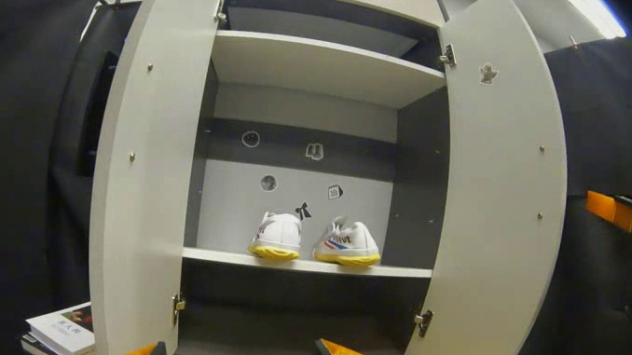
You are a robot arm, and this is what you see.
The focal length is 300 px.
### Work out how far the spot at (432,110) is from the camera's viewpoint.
69.1 cm.

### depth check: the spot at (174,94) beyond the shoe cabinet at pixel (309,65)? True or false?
False.

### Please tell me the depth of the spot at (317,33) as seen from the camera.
75.1 cm.

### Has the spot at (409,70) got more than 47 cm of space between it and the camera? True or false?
True.

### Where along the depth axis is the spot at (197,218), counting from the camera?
69.7 cm.

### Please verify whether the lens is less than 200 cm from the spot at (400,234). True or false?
True.

